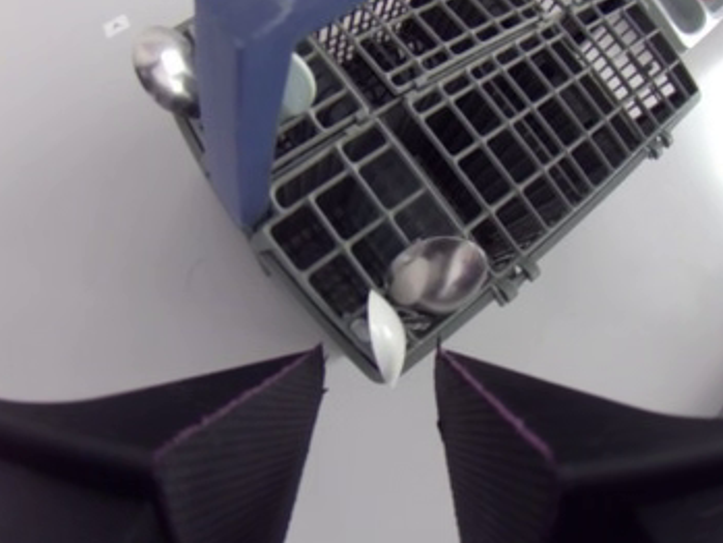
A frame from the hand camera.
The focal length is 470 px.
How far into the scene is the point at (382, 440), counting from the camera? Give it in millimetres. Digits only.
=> 257
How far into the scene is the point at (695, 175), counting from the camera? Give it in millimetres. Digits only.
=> 317
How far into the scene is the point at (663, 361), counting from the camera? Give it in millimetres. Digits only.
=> 289
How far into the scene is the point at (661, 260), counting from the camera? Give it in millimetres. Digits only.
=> 300
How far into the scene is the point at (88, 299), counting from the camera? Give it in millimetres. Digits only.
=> 245
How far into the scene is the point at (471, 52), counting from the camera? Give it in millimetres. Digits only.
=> 162
